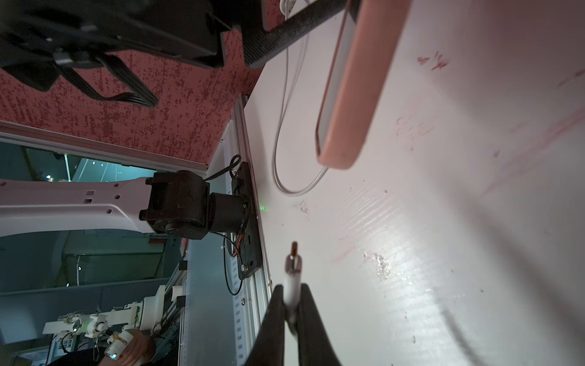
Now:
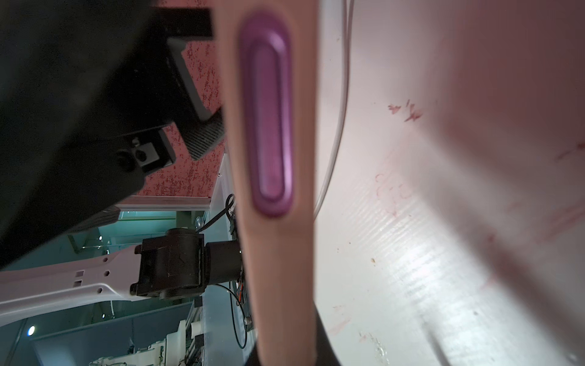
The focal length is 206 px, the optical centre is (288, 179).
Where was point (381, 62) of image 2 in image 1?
[416, 21]
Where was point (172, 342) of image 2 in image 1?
[150, 304]
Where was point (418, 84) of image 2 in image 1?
[448, 37]
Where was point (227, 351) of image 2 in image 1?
[212, 309]
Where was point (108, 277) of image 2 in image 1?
[118, 200]
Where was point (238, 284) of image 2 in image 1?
[236, 236]
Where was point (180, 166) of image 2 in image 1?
[183, 126]
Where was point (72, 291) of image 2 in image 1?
[82, 207]
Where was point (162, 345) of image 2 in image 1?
[138, 305]
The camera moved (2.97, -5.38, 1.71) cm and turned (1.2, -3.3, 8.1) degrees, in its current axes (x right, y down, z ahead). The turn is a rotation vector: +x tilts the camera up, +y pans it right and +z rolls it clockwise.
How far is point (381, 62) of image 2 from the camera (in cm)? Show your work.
Match in image 1: (416, 21)
Lens distortion: small, but non-square pixels can throw off triangulation
Estimated depth ≈ 14.9 cm
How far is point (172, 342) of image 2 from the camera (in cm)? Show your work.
Match in image 1: (150, 304)
Lens distortion: small, but non-square pixels can throw off triangulation
Estimated depth ≈ 84.1 cm
